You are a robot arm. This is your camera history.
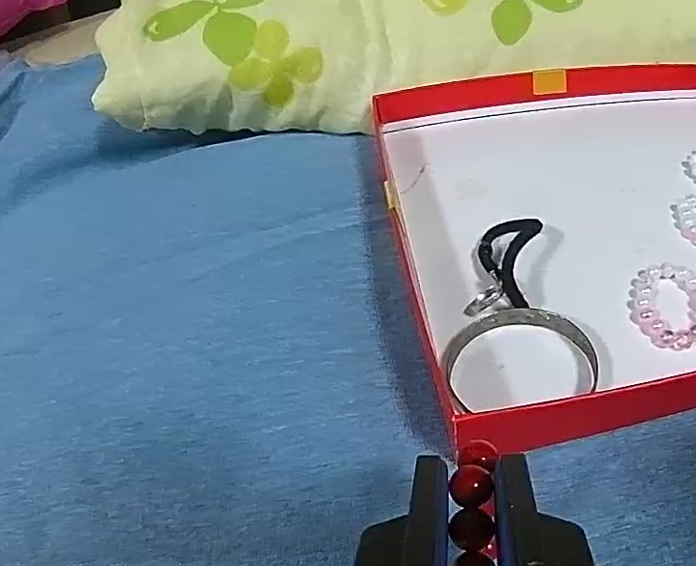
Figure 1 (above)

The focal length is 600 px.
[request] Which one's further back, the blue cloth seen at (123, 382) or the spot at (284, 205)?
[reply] spot at (284, 205)
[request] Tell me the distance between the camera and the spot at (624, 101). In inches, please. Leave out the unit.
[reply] 15.2
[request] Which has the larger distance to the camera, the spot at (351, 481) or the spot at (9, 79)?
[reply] spot at (9, 79)
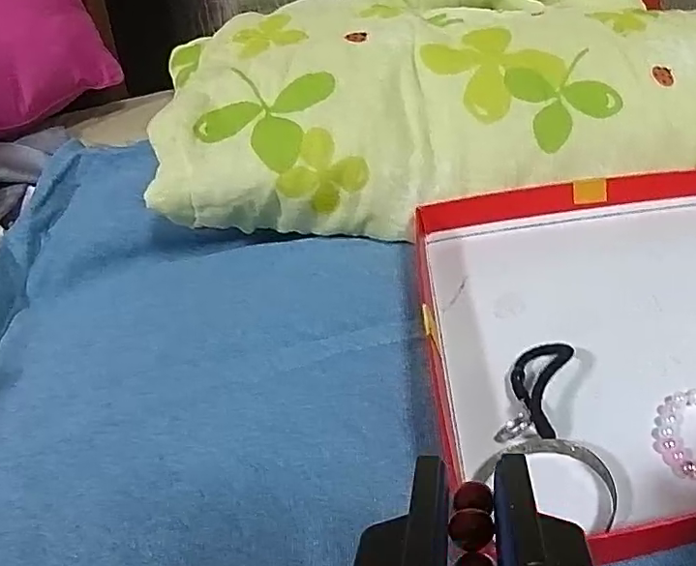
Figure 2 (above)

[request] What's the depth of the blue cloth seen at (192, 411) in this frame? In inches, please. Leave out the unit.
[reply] 13.1
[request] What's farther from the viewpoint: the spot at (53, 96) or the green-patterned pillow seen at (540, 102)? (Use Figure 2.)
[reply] spot at (53, 96)
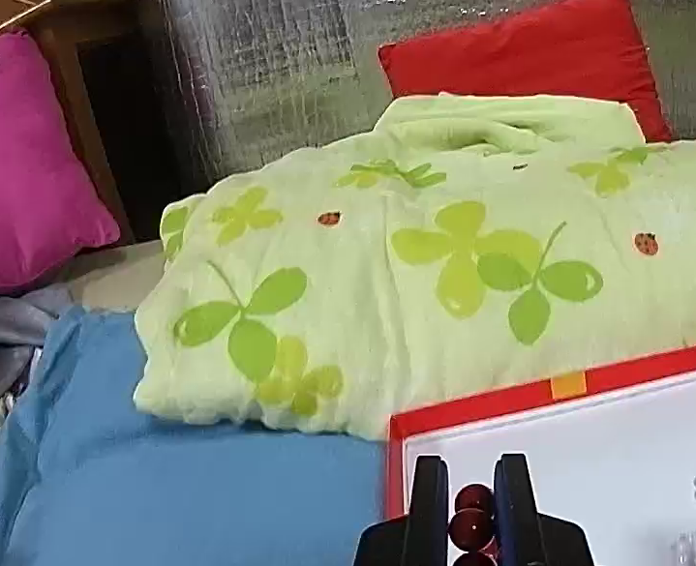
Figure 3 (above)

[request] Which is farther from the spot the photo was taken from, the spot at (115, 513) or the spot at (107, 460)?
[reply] spot at (107, 460)
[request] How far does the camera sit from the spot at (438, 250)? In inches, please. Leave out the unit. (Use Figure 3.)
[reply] 17.3
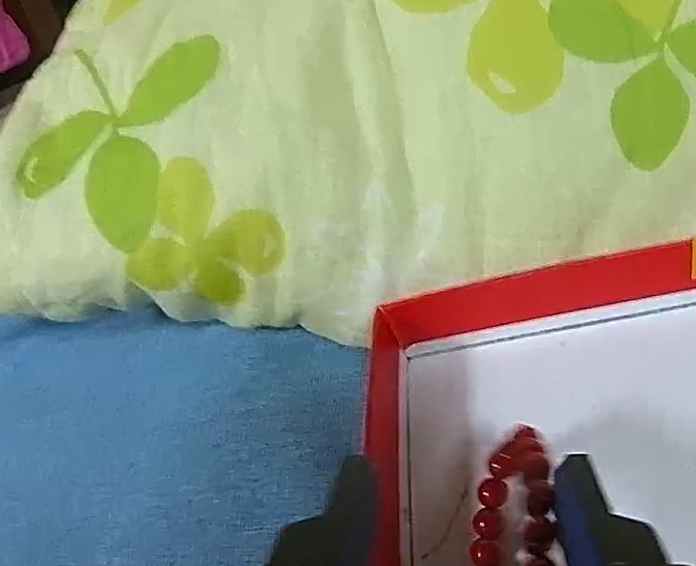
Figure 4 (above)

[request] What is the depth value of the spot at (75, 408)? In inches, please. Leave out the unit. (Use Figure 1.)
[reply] 10.6
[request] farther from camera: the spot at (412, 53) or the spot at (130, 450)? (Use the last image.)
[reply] spot at (130, 450)
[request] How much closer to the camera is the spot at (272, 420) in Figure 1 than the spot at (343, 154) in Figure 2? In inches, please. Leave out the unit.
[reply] 6.7
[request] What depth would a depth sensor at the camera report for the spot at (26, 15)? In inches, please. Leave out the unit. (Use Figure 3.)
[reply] 27.7
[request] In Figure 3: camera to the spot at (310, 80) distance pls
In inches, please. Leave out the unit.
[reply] 38.2
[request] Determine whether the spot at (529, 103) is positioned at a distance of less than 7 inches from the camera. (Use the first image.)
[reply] no
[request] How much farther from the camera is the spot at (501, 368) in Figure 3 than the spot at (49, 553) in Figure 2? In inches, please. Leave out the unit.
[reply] 5.7
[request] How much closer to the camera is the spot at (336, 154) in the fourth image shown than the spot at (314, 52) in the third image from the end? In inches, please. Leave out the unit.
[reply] 9.9
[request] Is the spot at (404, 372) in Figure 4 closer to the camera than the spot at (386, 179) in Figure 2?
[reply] yes
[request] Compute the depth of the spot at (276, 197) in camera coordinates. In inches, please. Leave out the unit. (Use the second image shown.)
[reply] 16.8
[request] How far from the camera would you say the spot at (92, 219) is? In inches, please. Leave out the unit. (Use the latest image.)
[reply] 8.9
